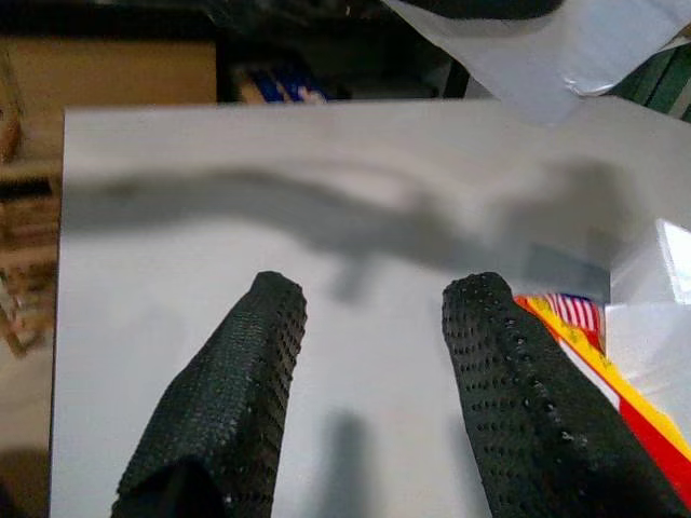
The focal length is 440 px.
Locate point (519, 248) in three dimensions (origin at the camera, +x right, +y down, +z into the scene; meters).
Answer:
(0.105, -0.003, 0.262)

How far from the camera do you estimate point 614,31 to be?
13.2 cm

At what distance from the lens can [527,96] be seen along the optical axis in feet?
0.519

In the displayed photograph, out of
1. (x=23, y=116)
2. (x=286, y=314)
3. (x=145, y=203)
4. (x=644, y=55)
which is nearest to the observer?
(x=286, y=314)

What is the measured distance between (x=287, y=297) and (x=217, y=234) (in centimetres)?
16.2

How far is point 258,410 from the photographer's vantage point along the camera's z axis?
0.207 feet

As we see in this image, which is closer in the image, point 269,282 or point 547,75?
point 269,282

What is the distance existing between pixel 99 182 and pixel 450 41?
22.2cm

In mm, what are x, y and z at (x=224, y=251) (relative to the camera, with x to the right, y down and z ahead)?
(-63, -1, 227)

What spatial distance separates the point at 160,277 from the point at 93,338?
40 millimetres

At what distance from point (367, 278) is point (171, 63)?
0.939 meters

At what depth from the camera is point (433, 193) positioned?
303 mm

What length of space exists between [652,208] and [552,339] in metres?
0.324

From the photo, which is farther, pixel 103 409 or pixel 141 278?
pixel 141 278

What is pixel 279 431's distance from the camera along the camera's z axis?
75 millimetres

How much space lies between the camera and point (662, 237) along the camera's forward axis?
0.217 metres

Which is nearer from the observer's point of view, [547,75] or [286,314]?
[286,314]

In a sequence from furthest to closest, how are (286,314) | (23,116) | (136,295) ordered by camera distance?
(23,116) → (136,295) → (286,314)

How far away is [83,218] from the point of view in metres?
0.237

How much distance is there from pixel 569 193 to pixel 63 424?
1.106 feet

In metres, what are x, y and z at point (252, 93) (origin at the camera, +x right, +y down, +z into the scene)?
(-0.217, -0.376, 1.024)

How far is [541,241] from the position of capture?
271mm

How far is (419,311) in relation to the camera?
20.8cm
